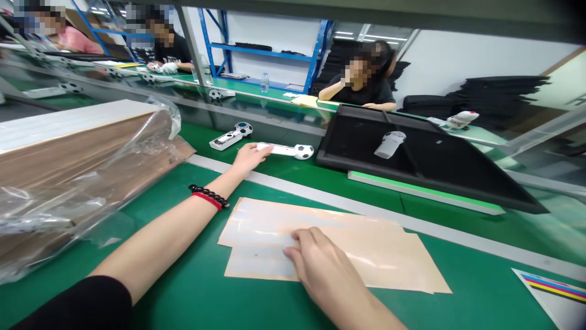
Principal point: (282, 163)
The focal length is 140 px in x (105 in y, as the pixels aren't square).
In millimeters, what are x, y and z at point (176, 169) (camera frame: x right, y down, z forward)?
(-279, 20, 375)

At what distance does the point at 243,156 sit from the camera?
326 millimetres

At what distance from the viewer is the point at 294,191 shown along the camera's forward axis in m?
0.342

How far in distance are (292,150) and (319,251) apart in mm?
293

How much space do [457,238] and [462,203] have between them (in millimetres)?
150

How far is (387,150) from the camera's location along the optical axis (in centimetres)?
43.8

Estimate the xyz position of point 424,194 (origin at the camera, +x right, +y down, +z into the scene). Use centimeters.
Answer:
(37.3, 10.5, 36.8)

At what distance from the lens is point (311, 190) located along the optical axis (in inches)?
13.65

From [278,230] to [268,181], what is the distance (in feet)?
0.472

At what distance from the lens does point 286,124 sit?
0.683 meters

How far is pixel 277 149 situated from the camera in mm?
360

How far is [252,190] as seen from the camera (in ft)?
1.074

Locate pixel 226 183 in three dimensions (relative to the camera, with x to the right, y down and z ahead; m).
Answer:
(-0.109, 0.052, 0.280)

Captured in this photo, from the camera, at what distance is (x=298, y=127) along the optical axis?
68.6cm

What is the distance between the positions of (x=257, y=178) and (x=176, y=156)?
21.7 centimetres

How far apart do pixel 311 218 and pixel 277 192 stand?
102mm

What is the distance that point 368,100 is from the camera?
1.077 meters
